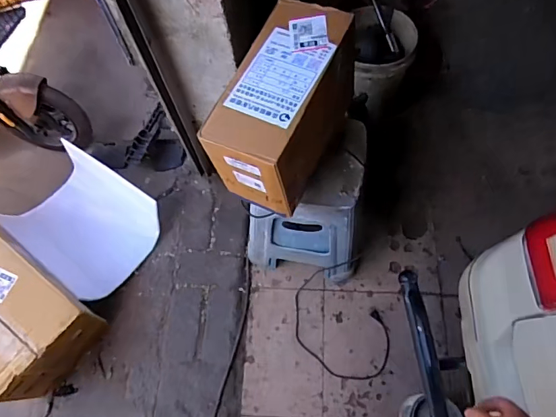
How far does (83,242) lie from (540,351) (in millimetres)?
1379

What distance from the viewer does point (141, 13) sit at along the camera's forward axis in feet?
3.294

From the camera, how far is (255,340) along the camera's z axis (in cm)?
142.3

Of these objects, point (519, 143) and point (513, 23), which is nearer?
point (519, 143)

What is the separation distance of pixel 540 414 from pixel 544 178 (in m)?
1.085

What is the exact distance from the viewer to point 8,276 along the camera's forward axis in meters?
1.246

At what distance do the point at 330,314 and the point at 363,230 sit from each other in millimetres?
327

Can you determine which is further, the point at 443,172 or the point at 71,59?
the point at 71,59

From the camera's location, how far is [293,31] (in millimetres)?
873

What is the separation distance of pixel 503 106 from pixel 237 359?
1.463m

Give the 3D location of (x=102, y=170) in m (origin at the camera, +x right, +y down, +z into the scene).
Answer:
(-0.629, -0.137, 1.564)

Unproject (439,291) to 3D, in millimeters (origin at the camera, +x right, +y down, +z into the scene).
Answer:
(546, 281, 1482)

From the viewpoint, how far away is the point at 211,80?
48.38 inches

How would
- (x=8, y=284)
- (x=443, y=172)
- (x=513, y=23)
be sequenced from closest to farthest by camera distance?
(x=8, y=284)
(x=443, y=172)
(x=513, y=23)

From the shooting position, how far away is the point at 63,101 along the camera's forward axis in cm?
158.0

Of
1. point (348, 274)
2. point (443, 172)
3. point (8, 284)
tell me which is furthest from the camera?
point (443, 172)

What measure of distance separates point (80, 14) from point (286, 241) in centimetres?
162.3

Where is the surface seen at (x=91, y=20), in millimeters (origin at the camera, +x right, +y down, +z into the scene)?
(-900, -907, 2096)

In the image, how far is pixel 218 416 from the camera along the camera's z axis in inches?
51.56

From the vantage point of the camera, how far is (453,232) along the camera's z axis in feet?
5.037

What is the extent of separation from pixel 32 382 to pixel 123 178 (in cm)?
70.4

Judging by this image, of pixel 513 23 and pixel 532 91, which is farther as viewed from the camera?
pixel 513 23

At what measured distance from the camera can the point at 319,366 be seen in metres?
1.395
